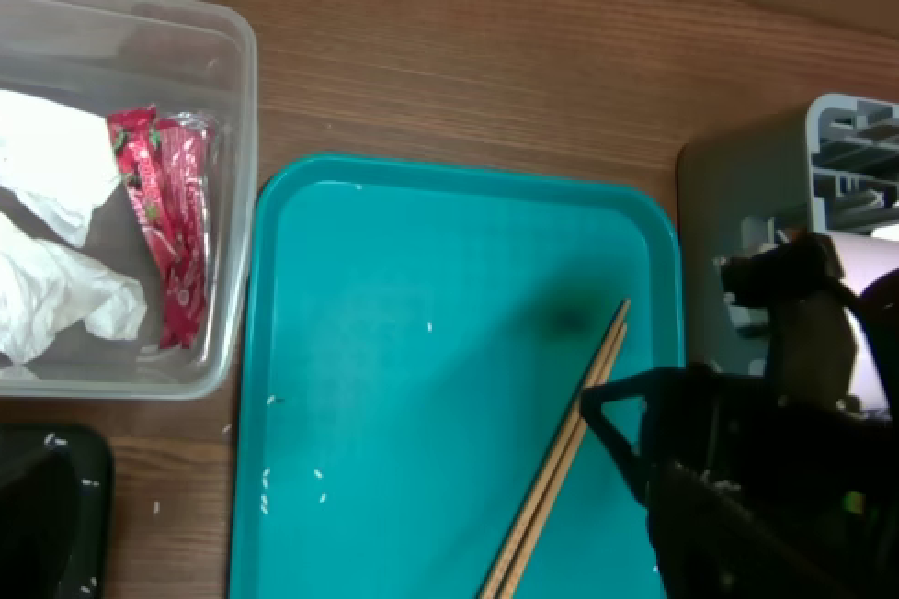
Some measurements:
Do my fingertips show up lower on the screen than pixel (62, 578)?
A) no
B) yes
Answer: A
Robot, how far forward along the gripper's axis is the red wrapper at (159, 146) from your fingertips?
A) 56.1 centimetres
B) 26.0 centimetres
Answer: B
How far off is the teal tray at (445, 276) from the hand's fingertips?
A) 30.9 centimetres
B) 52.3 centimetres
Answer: A
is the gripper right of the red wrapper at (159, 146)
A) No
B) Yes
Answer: B
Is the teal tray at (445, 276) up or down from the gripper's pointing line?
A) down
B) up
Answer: A
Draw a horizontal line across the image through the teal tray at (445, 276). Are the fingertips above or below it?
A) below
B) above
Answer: A
